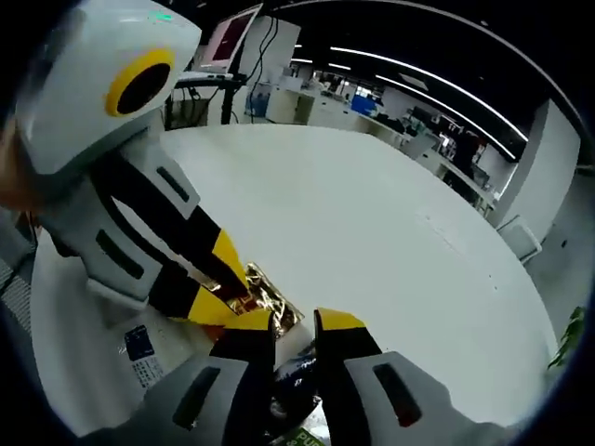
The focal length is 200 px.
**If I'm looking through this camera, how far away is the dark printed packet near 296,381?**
3.3 inches

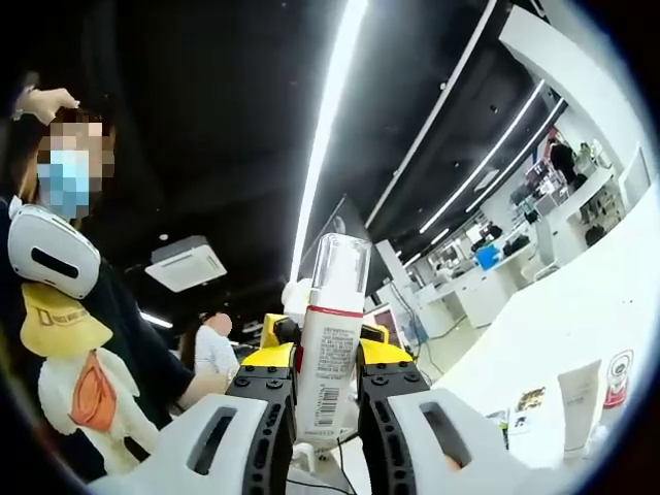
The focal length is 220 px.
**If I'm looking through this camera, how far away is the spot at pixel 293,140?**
78.2 inches

